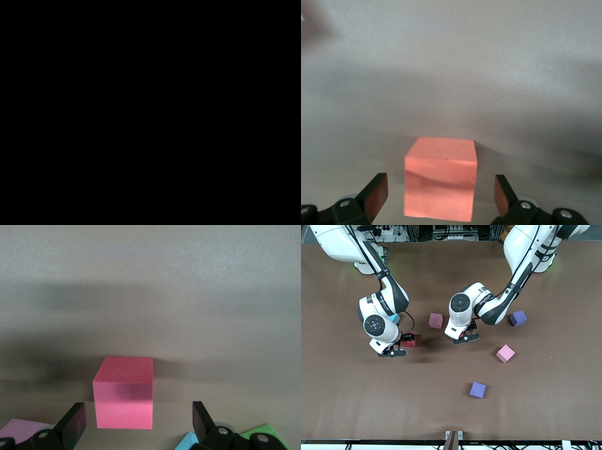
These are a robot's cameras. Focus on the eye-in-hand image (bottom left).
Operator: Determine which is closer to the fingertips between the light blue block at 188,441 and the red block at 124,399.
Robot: red block
